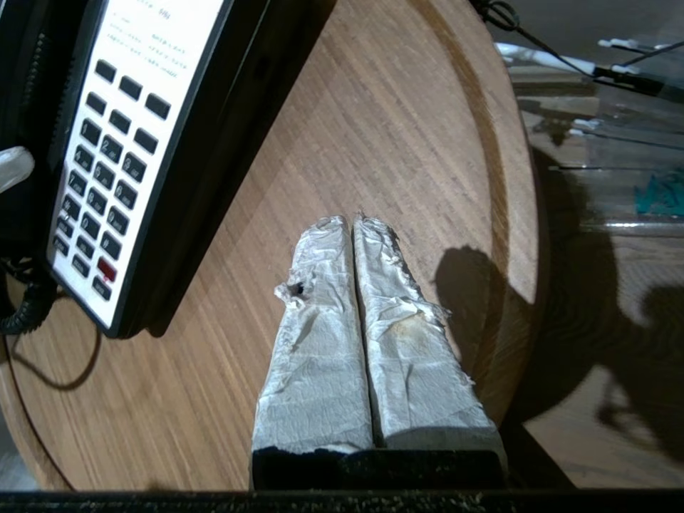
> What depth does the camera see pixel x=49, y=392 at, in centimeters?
31.4 cm
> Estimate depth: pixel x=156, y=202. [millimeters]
210 mm
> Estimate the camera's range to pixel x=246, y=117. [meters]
0.225 m
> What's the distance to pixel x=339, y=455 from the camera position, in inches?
2.6 in
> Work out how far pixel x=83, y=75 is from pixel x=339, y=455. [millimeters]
243 mm
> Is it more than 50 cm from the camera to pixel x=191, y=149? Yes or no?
no
